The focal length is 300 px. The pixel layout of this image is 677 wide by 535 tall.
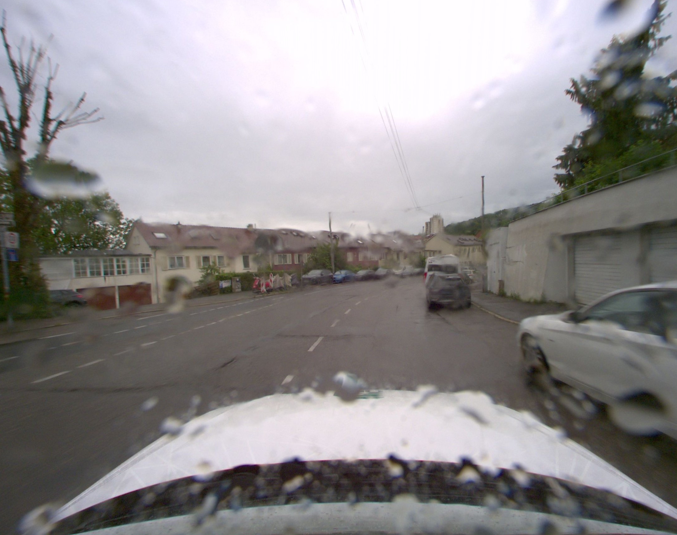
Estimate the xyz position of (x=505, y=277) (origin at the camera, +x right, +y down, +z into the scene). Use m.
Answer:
(9.56, 0.56, 16.75)

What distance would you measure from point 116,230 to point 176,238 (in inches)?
284

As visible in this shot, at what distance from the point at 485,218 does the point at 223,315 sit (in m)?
26.6

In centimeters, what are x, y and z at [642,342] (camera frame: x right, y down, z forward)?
(264, 64, 248)

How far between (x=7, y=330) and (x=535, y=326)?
1629 cm

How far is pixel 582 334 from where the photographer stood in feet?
10.4

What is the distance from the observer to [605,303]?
311 cm

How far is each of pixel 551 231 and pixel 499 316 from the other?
4408 mm

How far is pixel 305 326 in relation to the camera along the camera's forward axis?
30.0ft

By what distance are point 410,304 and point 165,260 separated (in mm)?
28034

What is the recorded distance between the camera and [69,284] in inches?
1088

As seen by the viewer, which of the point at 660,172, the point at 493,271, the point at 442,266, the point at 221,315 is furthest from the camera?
the point at 493,271

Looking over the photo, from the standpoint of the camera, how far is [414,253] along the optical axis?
64.8 metres

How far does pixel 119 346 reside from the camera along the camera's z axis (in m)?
6.99

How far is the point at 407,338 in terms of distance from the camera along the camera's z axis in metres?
7.15

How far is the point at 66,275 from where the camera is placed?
90.3ft

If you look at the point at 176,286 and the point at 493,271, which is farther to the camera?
the point at 176,286

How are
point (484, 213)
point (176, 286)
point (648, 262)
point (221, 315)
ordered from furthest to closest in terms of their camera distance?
point (176, 286) > point (484, 213) > point (221, 315) > point (648, 262)

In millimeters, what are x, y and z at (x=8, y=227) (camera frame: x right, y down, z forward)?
(-11624, -1399, 11436)

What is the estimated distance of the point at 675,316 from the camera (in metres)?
2.26

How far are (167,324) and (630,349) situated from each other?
35.8 feet

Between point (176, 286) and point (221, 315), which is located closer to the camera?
point (221, 315)

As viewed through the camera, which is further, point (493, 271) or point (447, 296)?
point (493, 271)
